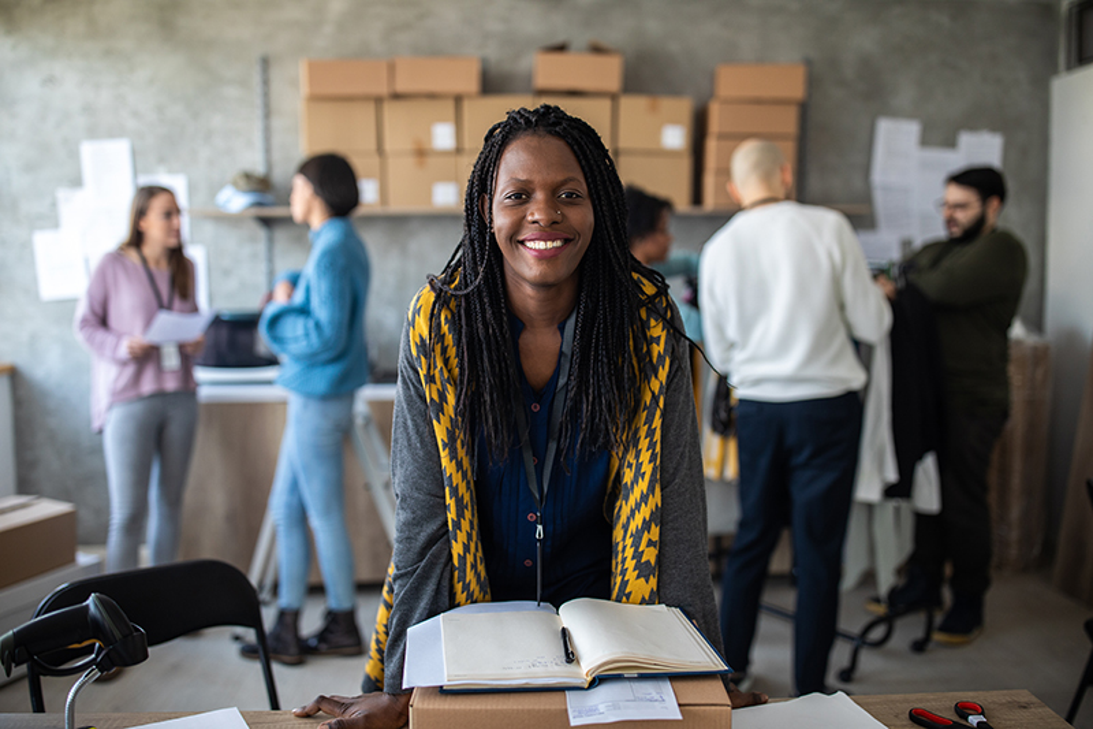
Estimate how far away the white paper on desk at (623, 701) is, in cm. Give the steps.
Opposite edges: (566, 704), (675, 697)
Physical size ≈ 11.2 cm
Size in the image = √((675 − 566)² + (704 − 697)²) = 109 px
Focal length ≈ 730 px
Depth = focal length × physical size ÷ size in the image = 730 × 11.2 ÷ 109 = 75.0 cm
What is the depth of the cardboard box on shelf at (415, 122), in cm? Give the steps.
Opposite edges: (383, 125), (456, 125)
Physical size ≈ 33.4 cm
Size in the image = 456 − 383 = 73 px
Depth = focal length × physical size ÷ size in the image = 730 × 33.4 ÷ 73 = 334.0 cm
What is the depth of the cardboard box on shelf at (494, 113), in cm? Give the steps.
Opposite edges: (460, 105), (534, 105)
Physical size ≈ 33.7 cm
Size in the image = 534 − 460 = 74 px
Depth = focal length × physical size ÷ size in the image = 730 × 33.7 ÷ 74 = 332.4 cm
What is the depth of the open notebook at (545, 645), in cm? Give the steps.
Opposite edges: (404, 661), (721, 655)
Physical size ≈ 35.9 cm
Size in the image = √((721 − 404)² + (661 − 655)²) = 317 px
Depth = focal length × physical size ÷ size in the image = 730 × 35.9 ÷ 317 = 82.7 cm
